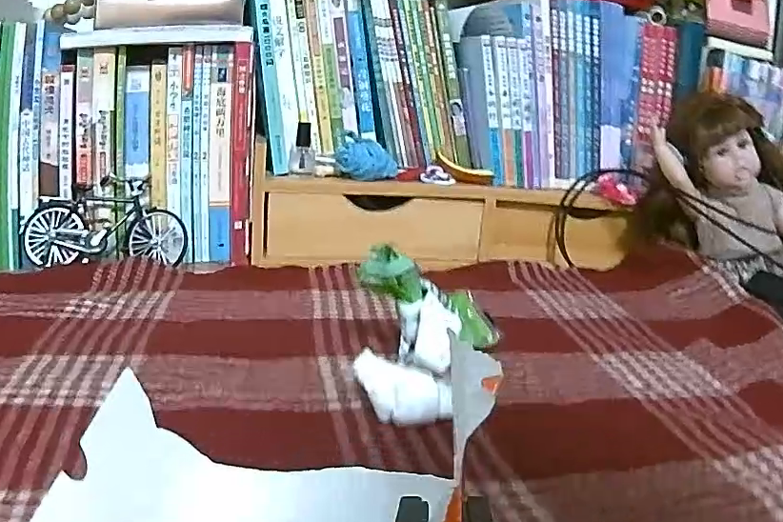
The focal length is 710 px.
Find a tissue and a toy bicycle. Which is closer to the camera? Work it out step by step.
Tissue: at (401, 395), depth ≈ 39.7 cm
Toy bicycle: at (106, 229), depth ≈ 66.6 cm
Depths: 39.7 < 66.6
Answer: tissue
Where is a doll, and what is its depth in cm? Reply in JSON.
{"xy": [734, 181], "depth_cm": 70.8}
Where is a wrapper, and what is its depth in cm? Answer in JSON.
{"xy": [430, 310], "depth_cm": 45.4}
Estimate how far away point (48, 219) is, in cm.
63.8
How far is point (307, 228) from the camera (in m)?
0.719
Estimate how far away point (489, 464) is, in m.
0.369
